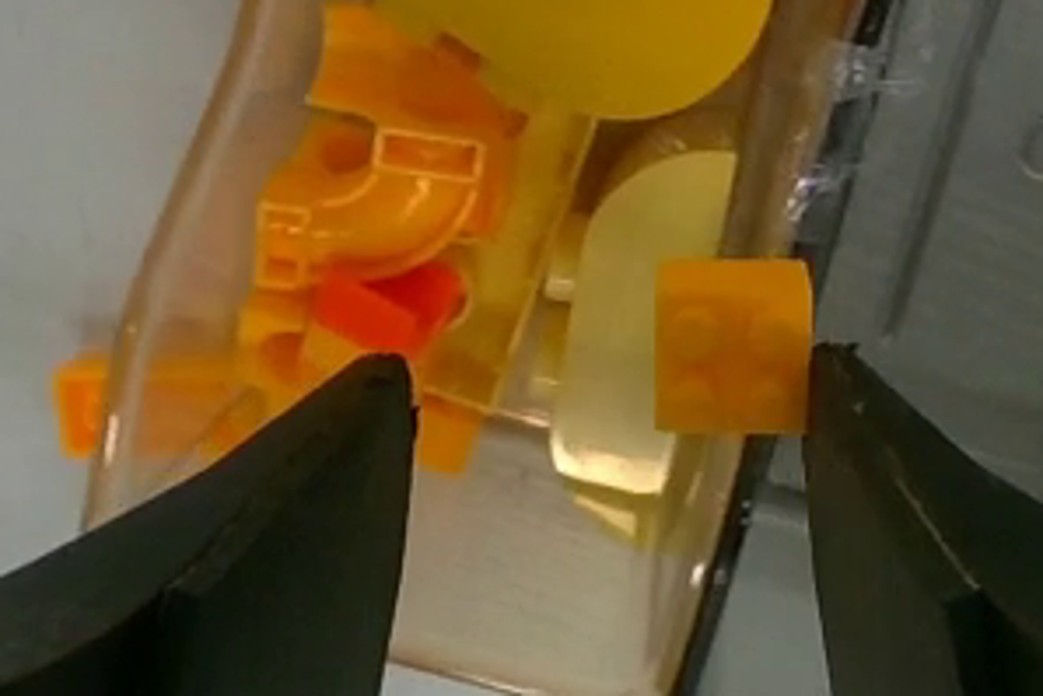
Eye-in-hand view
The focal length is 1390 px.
(1) How wide is the small orange cube lego at <729, 316>, so I know how far to open the claw? I need it in cm. Leave out the unit.
Solution: 1.7
